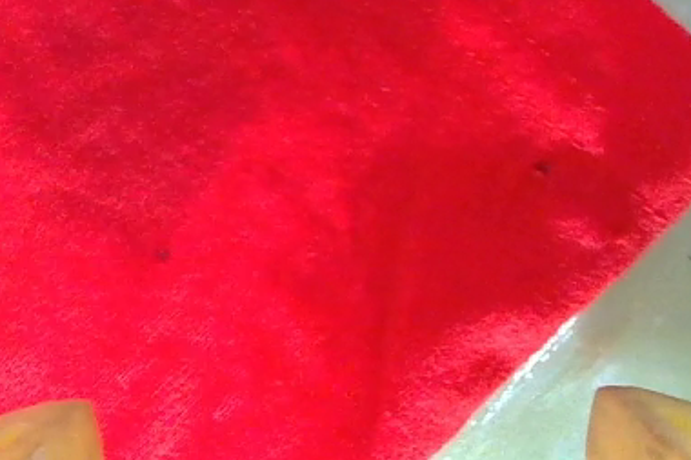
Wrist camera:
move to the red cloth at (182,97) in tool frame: Left by 23 millimeters / up by 36 millimeters / forward by 29 millimeters
